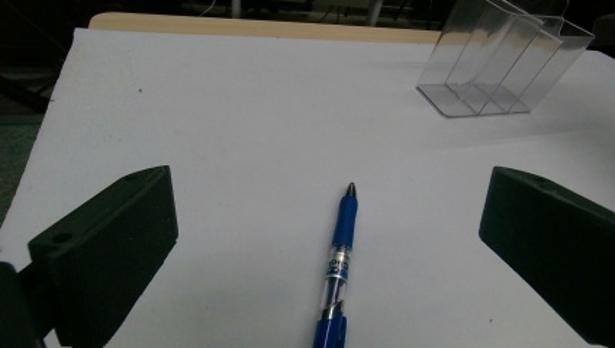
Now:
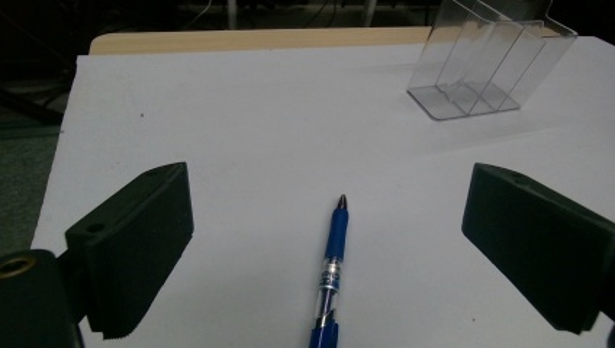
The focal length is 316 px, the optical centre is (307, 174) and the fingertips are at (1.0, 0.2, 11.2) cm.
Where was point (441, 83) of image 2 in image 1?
[451, 82]
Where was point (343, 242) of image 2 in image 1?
[351, 231]
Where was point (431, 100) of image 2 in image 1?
[441, 98]
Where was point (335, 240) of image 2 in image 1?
[343, 227]
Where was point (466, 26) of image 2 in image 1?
[475, 33]
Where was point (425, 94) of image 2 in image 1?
[435, 92]
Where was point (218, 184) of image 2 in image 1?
[217, 166]
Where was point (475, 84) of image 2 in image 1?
[485, 86]
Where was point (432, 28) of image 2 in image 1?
[443, 31]
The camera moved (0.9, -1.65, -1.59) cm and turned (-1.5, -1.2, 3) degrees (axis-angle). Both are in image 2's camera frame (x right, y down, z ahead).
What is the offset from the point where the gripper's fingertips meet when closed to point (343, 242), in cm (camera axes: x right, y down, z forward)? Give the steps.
In image 1: (351, 231)
Lens distortion: small
With the camera's turn undone = (351, 231) rotated by (1.5, 1.2, -3) degrees = (360, 220)
Shift in y = 220 − 242 = -22 px
Pixels from centre = 220 − 174 = 46 px
Depth = (focal length × move down − pixels from centre × move ahead) / shift = (316 × (-1.65) − 46 × (-1.59)) / (-22) = (-521.4 − (-73.14)) / (-22) = -448.26 / (-22) = 20.4 cm
Right of the camera = (x − centre x) × depth / focal length = (343 − 307) × 20.4 / 316 = 2.3 cm
Down from the camera = (y − centre y) × depth / focal length = (242 − 174) × 20.4 / 316 = 4.4 cm
Offset = (right, down, depth) − fingertips = (2.3, 4.4, 20.4) − (1.0, 0.2, 11.2) = (1.3, 4.2, 9.2) cm
Would the fingertips close on that exact spot? no
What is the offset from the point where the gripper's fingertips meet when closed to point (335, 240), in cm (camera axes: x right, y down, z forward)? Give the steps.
In image 1: (343, 227)
Lens distortion: small
With the camera's turn undone = (343, 227) rotated by (1.5, 1.2, -3) degrees = (352, 217)
Shift in y = 217 − 240 = -23 px
Pixels from centre = 217 − 174 = 43 px
Depth = (focal length × move down − pixels from centre × move ahead) / shift = (316 × (-1.65) − 43 × (-1.59)) / (-23) = (-521.4 − (-68.37)) / (-23) = -453.03 / (-23) = 19.7 cm
Right of the camera = (x − centre x) × depth / focal length = (335 − 307) × 19.7 / 316 = 1.7 cm
Down from the camera = (y − centre y) × depth / focal length = (240 − 174) × 19.7 / 316 = 4.1 cm
Offset = (right, down, depth) − fingertips = (1.7, 4.1, 19.7) − (1.0, 0.2, 11.2) = (0.7, 3.9, 8.5) cm
Would the fingertips close on that exact spot? no
